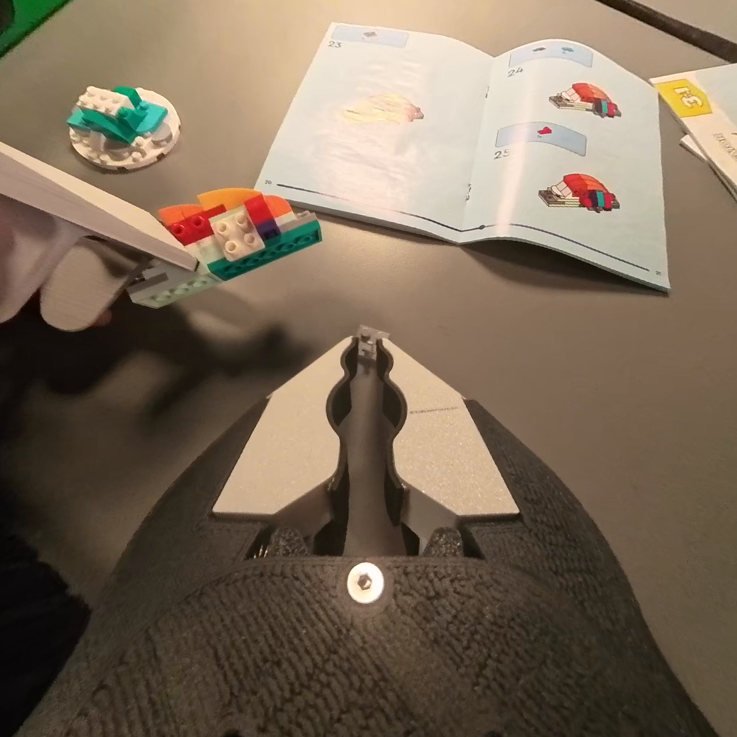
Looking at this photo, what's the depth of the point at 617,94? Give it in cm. about 21.2 centimeters
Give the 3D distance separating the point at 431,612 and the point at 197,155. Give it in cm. about 25.4 centimeters
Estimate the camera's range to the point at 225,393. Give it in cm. about 15.2 centimeters
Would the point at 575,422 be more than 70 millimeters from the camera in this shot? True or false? true
